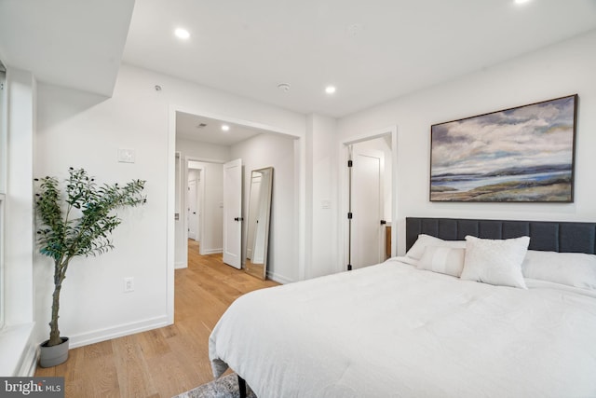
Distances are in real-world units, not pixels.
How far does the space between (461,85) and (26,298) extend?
413cm

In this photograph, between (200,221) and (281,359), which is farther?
(200,221)

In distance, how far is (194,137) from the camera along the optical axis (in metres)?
5.26

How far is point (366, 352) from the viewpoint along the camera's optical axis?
3.25 ft

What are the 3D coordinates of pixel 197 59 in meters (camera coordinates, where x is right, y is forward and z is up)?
(-0.90, 2.38, 1.25)

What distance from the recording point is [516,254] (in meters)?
1.94

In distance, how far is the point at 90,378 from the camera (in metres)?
1.83

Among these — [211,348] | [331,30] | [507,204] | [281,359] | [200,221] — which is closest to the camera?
[281,359]

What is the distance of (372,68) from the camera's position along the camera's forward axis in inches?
100

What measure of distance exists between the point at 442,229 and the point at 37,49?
11.4 ft

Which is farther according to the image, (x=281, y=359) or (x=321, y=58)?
(x=321, y=58)

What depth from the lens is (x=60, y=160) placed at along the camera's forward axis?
7.16 feet

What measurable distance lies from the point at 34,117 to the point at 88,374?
1.95 m

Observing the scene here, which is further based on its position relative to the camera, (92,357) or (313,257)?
(313,257)

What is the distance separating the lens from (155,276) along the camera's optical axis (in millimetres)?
2590

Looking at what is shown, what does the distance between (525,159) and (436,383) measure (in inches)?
87.6

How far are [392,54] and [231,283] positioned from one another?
363cm

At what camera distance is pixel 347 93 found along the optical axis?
10.2ft

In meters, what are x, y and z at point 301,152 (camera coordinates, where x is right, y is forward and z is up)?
(0.05, 3.79, 0.67)

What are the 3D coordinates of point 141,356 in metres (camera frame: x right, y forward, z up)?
(-1.25, 2.12, -1.25)

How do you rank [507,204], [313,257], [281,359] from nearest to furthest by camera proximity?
[281,359] < [507,204] < [313,257]

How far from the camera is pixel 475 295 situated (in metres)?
1.65

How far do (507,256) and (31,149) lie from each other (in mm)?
3568
